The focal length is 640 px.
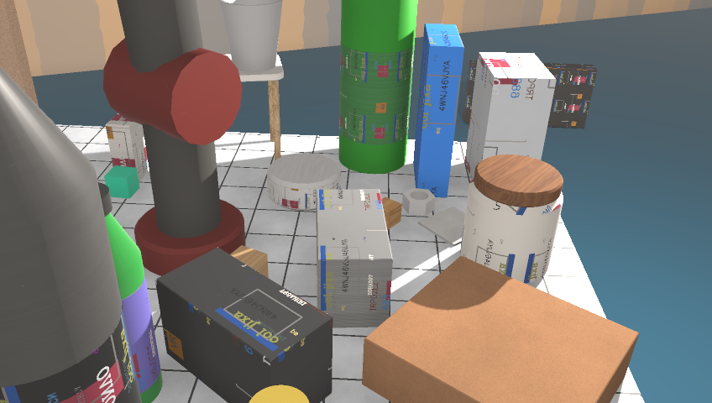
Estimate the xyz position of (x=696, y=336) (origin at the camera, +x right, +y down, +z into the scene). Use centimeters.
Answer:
(83.3, 33.0, 157.0)

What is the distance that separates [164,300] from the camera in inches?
19.17

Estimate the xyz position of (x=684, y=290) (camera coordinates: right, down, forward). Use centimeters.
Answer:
(88.6, 23.9, 173.0)

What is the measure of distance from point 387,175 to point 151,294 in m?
0.335

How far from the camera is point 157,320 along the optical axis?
55.8 cm

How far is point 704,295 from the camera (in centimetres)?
171.0

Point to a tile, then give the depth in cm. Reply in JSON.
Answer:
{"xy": [446, 225], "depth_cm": 70.0}

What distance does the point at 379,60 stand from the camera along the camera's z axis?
0.732 m

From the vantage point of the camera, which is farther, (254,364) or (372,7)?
(372,7)

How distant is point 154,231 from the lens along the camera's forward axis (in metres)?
0.616

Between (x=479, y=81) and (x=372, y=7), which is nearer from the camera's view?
(x=372, y=7)

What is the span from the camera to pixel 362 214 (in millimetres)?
581

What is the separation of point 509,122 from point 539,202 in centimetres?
17.3

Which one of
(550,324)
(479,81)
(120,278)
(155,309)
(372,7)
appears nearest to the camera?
(120,278)

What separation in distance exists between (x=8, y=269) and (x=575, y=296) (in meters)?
0.492

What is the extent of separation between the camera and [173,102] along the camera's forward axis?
20.17 inches

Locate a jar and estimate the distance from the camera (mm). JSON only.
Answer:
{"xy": [512, 216], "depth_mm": 571}

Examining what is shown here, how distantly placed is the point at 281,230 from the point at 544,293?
287 mm

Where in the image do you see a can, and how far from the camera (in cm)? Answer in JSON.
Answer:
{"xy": [301, 180], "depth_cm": 71.3}

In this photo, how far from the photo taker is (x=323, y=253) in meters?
0.526

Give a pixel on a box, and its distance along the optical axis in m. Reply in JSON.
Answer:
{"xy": [243, 330], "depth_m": 0.438}
